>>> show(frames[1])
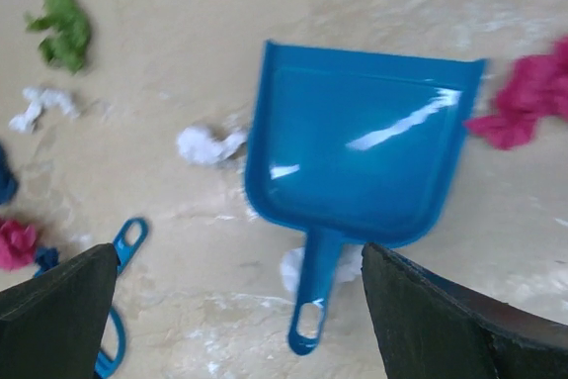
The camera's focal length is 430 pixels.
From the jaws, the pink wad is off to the left as seen in the photo.
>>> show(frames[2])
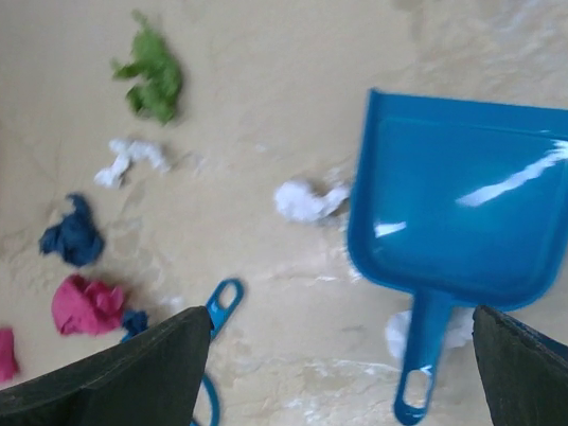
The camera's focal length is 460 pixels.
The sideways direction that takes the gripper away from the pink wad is right.
